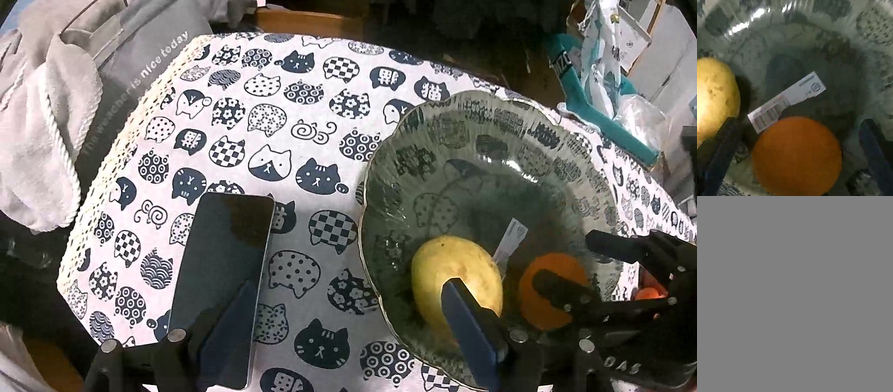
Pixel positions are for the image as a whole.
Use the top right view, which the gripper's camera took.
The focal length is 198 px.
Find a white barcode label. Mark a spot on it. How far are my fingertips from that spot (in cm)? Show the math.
Where the fingertips would meet: at (800, 125), depth ≈ 12.9 cm
White barcode label: at (788, 101), depth ≈ 17.5 cm
Ahead = object depth - fingertip depth = 17.5 - 12.9 = 4.6 cm
Right of the fingertips ≈ -1.0 cm
Down from the fingertips ≈ -1.0 cm
Distance = √(ahead² + right² + down²) = √(4.6² + (-1.0)² + (-1.0)²) = 4.8 cm
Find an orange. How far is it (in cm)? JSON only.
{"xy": [797, 159], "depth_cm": 11.4}
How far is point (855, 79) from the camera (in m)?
0.173
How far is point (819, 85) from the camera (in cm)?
17.5
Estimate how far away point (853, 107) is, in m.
0.165
